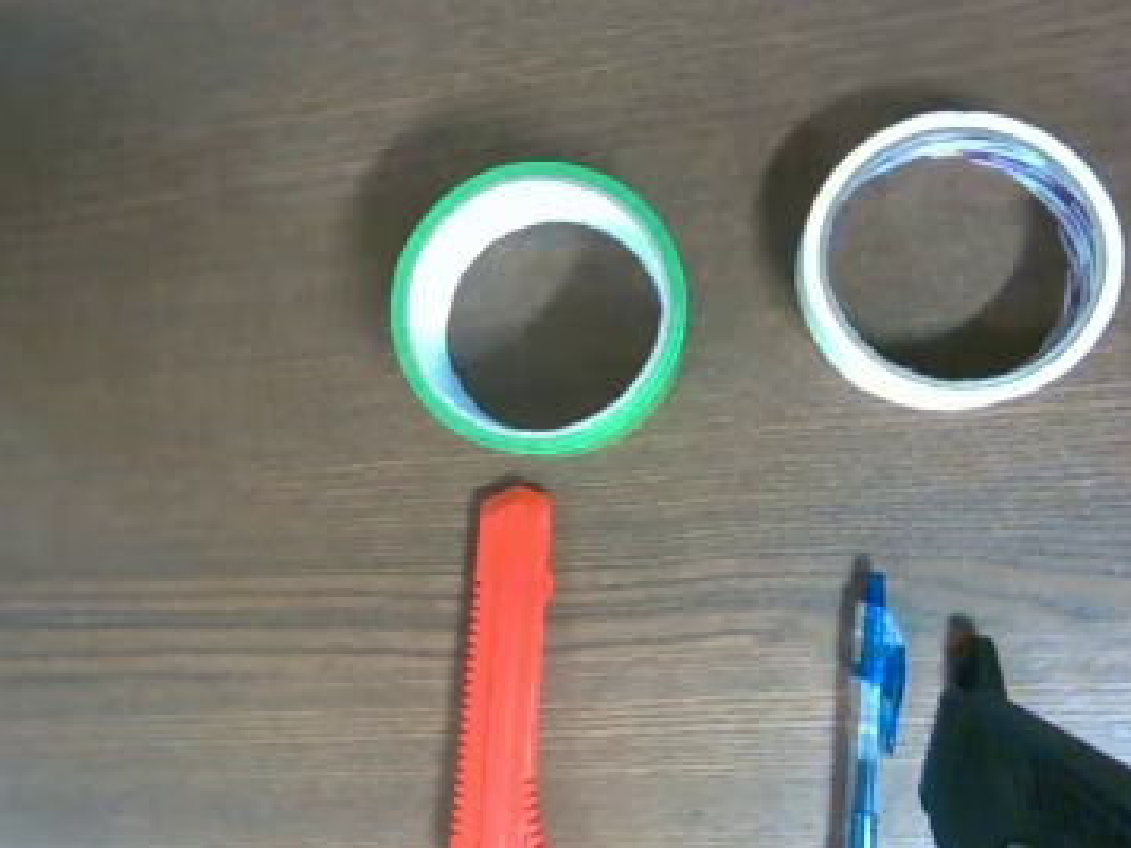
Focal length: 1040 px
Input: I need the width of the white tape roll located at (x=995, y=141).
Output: To grasp the white tape roll located at (x=995, y=141), the gripper must open about 0.093 m.
